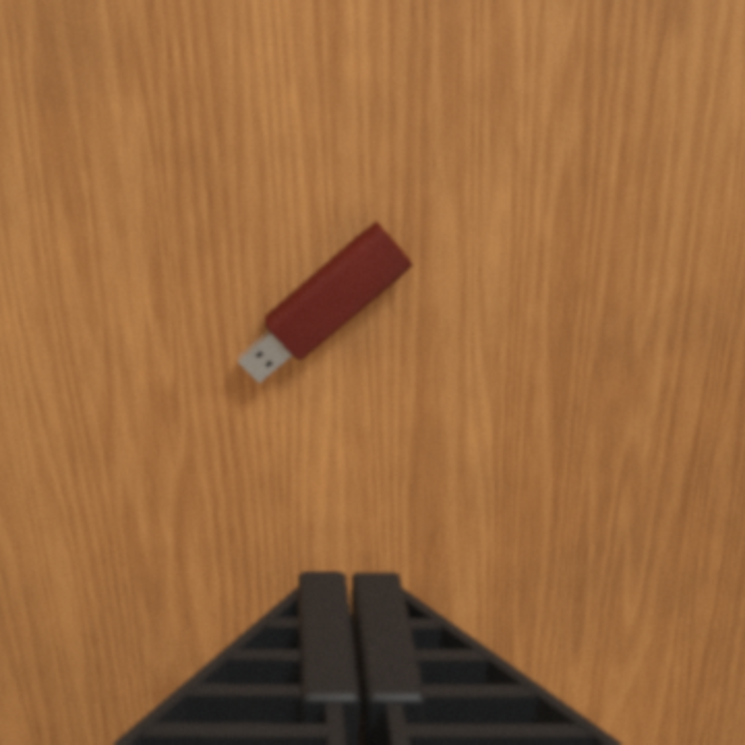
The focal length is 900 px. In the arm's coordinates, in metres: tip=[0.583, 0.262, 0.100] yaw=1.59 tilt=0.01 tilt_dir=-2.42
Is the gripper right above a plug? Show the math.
Plug: pixel (328, 301)
Spot straight below the gripper: (319, 343)
Error right in the image ≈ 0.002 m
Error up in the image ≈ 0.015 m
Image right, in the arm's axes = (cos(yaw), sin(yaw)) = (cos(1.59), sin(1.59)) = (-0.019, 1.000)
Image up, in the arm's axes = (-sin(yaw), cos(yaw)) = (-1.000, -0.019)
Move = error right × image right + error up × image up = 0.002 × (-0.019, 1.000) + 0.015 × (-1.000, -0.019) = (-0.015, 0.002) m
Goal = tip + move = (0.583, 0.262) + (-0.015, 0.002) = (0.568, 0.264) m
Length of the move = √((-0.015)² + 0.002²) = 0.015 m
Lined up (within 0.02 m)? 0.015 < 0.02, so yes
